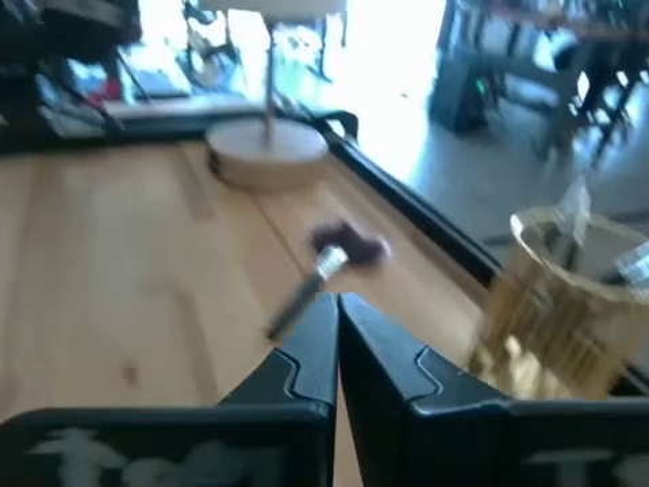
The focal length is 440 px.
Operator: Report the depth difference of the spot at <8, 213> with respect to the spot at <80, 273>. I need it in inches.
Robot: ~2.3 inches
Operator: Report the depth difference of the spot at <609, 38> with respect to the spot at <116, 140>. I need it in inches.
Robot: ~85.7 inches
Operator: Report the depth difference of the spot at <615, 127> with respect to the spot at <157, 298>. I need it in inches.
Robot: ~115.3 inches
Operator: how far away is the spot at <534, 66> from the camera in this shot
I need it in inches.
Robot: ~118.9 inches
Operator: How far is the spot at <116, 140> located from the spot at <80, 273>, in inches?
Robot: ~10.3 inches
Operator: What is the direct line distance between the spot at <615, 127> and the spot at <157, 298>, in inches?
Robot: ~148.8 inches
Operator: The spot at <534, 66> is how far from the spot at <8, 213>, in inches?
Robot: ~131.9 inches
